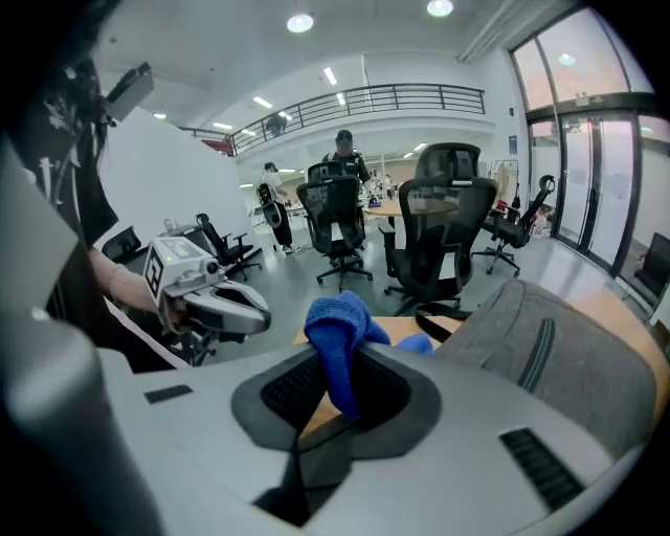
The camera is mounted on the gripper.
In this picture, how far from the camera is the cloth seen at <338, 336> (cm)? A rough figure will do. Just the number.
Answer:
10
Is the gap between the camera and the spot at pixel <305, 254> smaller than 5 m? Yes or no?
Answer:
yes
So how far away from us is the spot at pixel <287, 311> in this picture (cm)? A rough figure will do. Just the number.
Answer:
153
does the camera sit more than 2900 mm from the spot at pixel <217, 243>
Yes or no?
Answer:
no
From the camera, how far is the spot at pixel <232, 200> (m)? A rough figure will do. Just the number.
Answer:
2.71
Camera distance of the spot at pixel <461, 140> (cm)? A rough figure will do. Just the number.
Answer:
296
